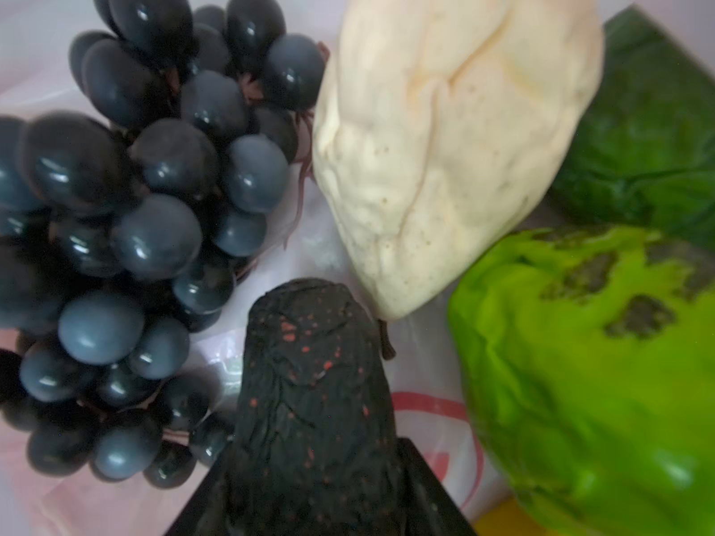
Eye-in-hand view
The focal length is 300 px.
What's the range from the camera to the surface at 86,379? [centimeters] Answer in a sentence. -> I'd estimate 7.6 cm.
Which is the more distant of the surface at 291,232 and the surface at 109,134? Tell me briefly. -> The surface at 291,232.
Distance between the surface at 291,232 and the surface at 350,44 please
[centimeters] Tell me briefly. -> Around 6.3 cm, point to point.
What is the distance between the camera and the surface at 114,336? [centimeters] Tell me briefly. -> Roughly 6.7 cm.
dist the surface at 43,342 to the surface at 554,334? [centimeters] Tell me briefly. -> Roughly 12.4 cm in a straight line.
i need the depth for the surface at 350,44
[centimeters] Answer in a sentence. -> The depth is 6.5 cm.
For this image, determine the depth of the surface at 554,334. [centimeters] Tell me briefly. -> Approximately 6.2 cm.
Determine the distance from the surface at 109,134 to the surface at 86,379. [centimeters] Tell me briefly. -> roughly 6.4 cm
